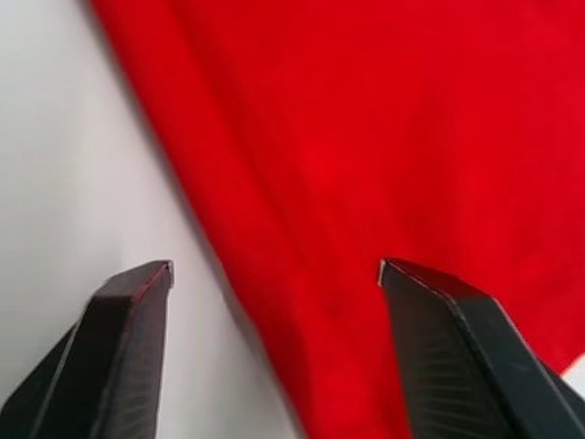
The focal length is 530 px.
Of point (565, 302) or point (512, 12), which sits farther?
point (512, 12)

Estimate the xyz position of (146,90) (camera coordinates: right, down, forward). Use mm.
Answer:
(-39, -35, 141)

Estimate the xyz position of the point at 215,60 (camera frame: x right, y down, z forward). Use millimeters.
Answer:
(-22, -45, 151)

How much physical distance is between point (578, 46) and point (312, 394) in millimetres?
191

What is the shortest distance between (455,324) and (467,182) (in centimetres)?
10.1

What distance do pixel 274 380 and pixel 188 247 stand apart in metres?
0.036

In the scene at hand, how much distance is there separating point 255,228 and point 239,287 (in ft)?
0.052

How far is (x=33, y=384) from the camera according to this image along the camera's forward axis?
0.062 m

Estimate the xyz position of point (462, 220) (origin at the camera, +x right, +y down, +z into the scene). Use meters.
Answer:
(0.048, 0.000, 0.156)

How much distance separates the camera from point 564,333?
0.154m

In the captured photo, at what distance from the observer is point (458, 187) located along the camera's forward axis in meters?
0.160

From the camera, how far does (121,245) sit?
0.392 ft

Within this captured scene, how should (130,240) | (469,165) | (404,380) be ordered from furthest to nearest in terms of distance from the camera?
(469,165), (130,240), (404,380)

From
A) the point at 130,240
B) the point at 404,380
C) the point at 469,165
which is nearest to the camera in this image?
the point at 404,380

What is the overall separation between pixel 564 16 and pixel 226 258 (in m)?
0.191

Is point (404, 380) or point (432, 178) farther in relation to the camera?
point (432, 178)

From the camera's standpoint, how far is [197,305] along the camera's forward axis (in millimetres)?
119

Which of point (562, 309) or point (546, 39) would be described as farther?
point (546, 39)

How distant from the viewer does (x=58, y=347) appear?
6.6 centimetres

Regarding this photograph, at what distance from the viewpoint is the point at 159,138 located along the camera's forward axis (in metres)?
0.136

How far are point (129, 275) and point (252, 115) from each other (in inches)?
2.90

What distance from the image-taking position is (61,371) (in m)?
0.062

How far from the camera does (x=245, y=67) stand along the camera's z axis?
15.2cm
